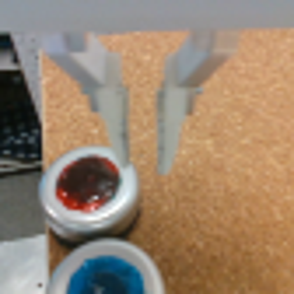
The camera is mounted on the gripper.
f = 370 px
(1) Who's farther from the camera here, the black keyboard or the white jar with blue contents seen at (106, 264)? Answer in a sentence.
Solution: Looking at the black keyboard and the white jar with blue contents seen at (106, 264), the one further back is the black keyboard.
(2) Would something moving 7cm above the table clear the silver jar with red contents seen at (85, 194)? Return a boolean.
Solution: true
